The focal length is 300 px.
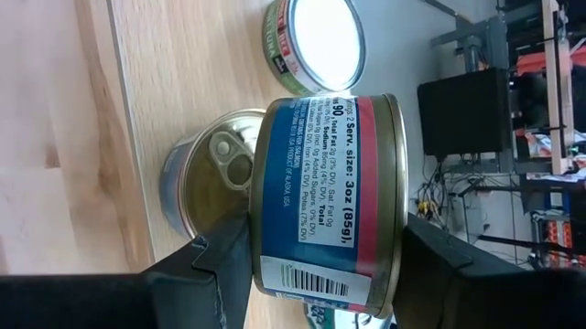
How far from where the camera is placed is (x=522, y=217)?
12.108 ft

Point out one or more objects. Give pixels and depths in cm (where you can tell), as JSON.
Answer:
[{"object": "gold-topped tin", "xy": [212, 174]}, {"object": "pale-topped tin", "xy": [311, 37], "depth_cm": 21.1}]

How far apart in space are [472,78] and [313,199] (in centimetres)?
248.0

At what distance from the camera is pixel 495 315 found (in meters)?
0.050

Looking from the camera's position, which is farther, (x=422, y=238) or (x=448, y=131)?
(x=448, y=131)

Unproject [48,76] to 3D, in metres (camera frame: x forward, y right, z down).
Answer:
(0.252, -0.208, -0.075)

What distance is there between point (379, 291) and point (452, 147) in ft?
8.331

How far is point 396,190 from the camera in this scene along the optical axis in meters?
0.081

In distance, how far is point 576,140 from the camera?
2129 millimetres

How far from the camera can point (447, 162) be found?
262.5 cm

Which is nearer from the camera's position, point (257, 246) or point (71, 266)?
point (257, 246)

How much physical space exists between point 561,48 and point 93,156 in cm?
280.4

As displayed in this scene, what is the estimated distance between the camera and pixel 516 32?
2225mm

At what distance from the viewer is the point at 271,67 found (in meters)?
0.223

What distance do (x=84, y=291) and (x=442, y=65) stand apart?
3165 mm

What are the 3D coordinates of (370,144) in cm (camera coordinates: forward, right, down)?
(8.5, 2.3, -0.5)

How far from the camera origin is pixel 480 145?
2.158 metres
